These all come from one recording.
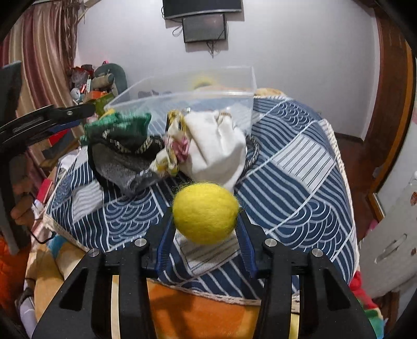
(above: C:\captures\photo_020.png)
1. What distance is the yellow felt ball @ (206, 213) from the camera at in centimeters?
9.8
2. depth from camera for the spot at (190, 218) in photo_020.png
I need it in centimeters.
9.8
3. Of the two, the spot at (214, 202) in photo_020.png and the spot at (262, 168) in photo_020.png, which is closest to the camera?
spot at (214, 202) in photo_020.png
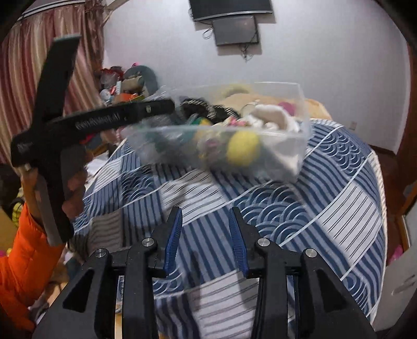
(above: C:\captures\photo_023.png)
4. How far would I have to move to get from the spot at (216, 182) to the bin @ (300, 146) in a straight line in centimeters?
11.2
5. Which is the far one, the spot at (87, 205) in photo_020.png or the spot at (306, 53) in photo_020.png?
spot at (306, 53) in photo_020.png
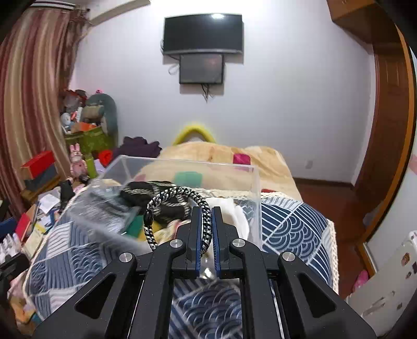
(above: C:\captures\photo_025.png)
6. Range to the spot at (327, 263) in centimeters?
16.0
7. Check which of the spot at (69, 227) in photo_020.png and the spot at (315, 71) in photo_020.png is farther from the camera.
spot at (315, 71) in photo_020.png
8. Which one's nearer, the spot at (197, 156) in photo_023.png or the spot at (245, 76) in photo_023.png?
spot at (197, 156) in photo_023.png
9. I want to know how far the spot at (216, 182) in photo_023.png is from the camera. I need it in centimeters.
20.6
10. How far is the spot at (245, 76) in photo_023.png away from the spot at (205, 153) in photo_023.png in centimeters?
146.9
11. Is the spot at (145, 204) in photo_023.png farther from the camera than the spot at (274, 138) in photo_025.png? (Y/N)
N
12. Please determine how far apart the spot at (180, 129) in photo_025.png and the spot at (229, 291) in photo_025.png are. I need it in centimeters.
156.0
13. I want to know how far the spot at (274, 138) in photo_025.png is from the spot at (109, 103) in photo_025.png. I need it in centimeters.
177.5
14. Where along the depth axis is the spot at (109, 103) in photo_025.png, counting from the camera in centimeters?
140.2
